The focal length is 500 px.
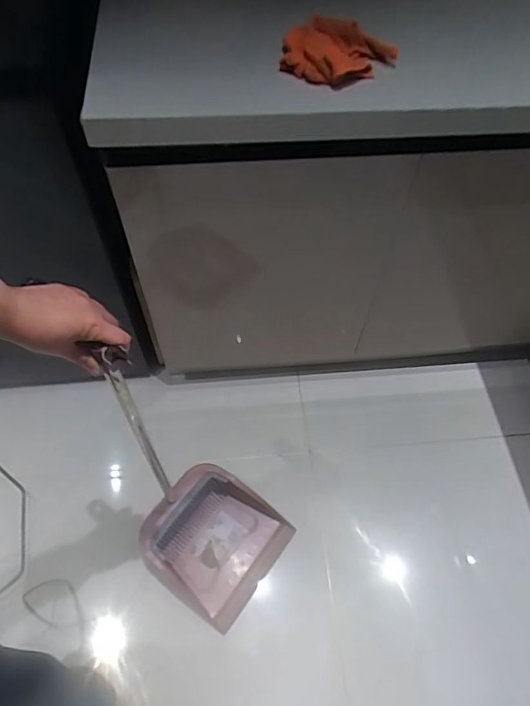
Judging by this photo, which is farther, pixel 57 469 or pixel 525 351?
pixel 525 351

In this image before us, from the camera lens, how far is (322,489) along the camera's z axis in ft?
3.888

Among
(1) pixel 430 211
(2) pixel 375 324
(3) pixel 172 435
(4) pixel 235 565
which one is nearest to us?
(1) pixel 430 211

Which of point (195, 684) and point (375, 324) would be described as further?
point (375, 324)

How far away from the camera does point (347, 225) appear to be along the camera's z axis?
3.415ft

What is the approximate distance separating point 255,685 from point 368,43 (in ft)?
3.787

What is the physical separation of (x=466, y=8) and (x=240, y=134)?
0.371m

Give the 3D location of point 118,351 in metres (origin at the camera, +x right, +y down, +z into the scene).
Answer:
(-0.152, -0.002, 0.518)

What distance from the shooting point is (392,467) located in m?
1.225

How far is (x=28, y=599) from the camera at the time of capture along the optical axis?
102.9cm

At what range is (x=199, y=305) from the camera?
1.517 m

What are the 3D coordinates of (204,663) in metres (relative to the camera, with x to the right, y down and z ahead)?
(-0.123, 0.630, 1.013)

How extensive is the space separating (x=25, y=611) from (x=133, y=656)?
239 millimetres

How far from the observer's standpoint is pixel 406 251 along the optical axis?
110.1cm

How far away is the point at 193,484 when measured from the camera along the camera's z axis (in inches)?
42.14

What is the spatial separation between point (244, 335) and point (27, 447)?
695mm

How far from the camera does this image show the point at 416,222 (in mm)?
1008

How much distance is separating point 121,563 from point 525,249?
43.31 inches

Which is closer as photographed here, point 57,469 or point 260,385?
point 57,469

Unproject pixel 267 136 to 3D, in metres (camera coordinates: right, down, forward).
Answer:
(0.003, -0.294, 0.680)

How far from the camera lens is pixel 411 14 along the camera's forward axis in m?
0.695

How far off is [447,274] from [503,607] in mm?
754

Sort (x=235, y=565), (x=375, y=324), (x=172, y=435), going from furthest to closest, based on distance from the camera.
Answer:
(x=375, y=324) > (x=172, y=435) > (x=235, y=565)
